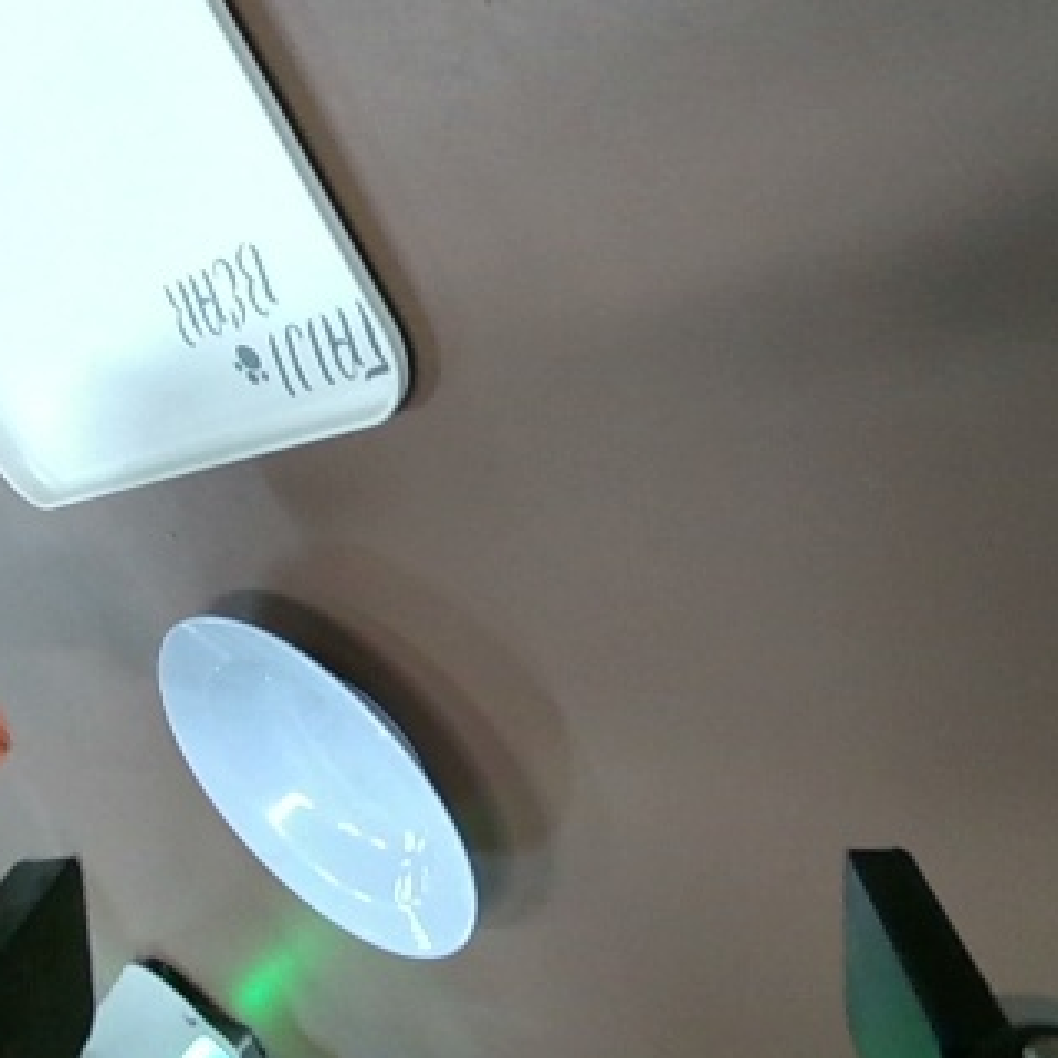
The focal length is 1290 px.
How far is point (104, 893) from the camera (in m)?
1.08
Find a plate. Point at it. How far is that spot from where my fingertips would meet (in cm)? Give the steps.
Where the fingertips would meet: pixel (470, 870), depth ≈ 16.4 cm
Plate: pixel (306, 771), depth ≈ 71.0 cm
Forward = object depth − fingertip depth = 71.0 − 16.4 = 54.6 cm
Right of the fingertips ≈ -12.7 cm
Down from the fingertips ≈ 14.4 cm
Distance = √(forward² + right² + down²) = √(54.6² + (-12.7)² + 14.4²) = 57.9 cm
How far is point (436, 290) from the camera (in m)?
0.47
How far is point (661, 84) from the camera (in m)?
0.37
